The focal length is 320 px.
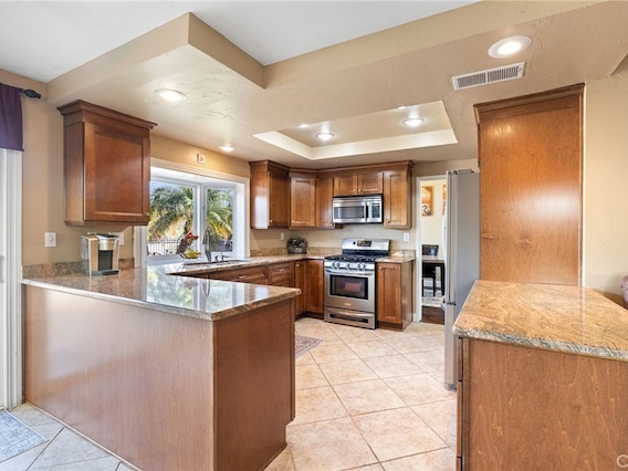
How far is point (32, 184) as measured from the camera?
240 centimetres

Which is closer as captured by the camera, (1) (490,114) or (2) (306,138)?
(1) (490,114)

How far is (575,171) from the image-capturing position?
2.00 m

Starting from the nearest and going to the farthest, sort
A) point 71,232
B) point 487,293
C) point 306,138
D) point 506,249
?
point 487,293 < point 506,249 < point 71,232 < point 306,138

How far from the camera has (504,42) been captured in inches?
61.1

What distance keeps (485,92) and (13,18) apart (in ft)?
9.18

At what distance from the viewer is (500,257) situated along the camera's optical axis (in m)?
2.23

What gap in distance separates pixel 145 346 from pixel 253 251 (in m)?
3.00

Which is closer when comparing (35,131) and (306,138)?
(35,131)

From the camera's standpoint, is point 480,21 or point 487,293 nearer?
point 480,21

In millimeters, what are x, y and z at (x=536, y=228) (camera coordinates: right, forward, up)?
(1520, 2115, 49)

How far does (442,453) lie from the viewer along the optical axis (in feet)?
5.83

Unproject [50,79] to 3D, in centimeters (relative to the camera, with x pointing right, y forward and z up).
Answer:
(-193, 240, 115)

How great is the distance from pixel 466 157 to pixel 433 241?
2434 mm

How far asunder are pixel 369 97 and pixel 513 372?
73.1 inches

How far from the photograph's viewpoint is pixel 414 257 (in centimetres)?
452

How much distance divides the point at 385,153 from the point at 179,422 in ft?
11.3

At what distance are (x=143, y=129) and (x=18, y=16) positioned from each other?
1.14 metres

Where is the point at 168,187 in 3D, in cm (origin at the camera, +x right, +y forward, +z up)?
(-174, 389, 58)

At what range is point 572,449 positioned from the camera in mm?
1022

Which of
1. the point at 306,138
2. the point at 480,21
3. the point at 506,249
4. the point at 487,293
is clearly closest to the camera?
the point at 480,21

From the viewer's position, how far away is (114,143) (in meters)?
2.65

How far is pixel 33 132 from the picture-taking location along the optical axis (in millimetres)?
2415
